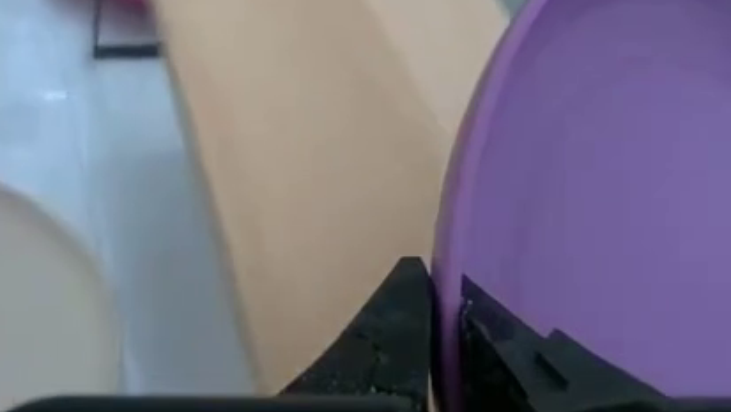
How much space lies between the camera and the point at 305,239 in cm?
19.5

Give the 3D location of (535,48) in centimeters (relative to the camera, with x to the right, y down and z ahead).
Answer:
(3.7, -3.4, 12.2)

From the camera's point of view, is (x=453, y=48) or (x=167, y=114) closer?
(x=453, y=48)

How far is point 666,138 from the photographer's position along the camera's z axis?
14.7cm

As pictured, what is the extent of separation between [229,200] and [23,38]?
260 millimetres

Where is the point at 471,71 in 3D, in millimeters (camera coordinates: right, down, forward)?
(52, -66, 277)

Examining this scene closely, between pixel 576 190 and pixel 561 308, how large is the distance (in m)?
0.028

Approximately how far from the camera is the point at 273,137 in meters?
0.211

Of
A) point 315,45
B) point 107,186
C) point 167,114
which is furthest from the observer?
point 167,114

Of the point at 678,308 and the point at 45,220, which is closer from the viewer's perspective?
the point at 678,308

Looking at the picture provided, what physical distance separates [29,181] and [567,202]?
29.8cm

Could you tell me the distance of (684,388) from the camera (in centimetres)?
14.5

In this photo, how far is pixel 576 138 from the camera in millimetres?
134

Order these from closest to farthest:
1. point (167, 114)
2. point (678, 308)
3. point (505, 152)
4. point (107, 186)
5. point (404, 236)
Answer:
point (505, 152), point (678, 308), point (404, 236), point (107, 186), point (167, 114)

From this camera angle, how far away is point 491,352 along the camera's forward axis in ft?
0.232

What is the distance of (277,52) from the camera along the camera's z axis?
0.232 m

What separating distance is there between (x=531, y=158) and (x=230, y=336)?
24.0 cm

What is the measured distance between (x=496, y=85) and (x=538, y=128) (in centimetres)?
3.3

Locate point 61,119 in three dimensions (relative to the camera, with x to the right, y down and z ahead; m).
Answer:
(-0.183, -0.052, 0.341)

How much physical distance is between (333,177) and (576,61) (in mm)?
105

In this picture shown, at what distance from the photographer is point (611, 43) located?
0.135m

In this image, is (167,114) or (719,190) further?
(167,114)

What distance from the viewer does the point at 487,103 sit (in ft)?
0.318
